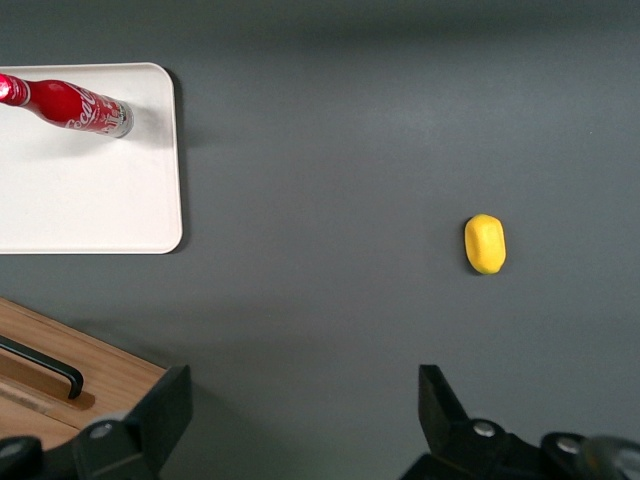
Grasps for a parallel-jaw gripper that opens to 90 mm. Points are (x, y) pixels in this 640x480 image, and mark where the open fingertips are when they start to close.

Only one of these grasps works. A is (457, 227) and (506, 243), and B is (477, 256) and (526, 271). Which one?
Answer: A

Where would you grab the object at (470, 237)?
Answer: [[455, 242], [506, 243]]

